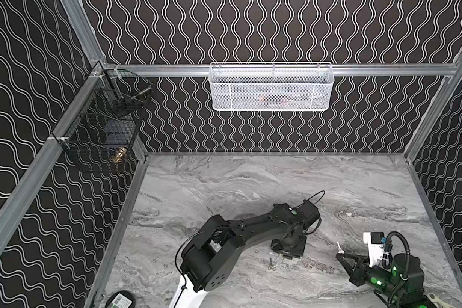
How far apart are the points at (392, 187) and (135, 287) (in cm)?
99.2
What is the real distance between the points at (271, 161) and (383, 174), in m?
0.467
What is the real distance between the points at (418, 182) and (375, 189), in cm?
23.5
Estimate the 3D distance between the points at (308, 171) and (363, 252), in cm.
39.1
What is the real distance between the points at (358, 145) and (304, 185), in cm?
32.8
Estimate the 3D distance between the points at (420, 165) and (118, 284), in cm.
123.6
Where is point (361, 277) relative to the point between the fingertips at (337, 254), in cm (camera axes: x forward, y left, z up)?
-9.4, -3.7, -3.3
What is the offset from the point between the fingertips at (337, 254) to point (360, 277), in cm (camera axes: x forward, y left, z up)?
-9.8, -3.3, -3.3
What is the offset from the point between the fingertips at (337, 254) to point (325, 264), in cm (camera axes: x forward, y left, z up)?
10.6, 1.0, -5.9
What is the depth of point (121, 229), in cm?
103.0
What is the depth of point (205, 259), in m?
0.544
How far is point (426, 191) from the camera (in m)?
1.149
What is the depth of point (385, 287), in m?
0.701
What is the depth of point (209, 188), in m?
1.115
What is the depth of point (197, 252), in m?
0.557
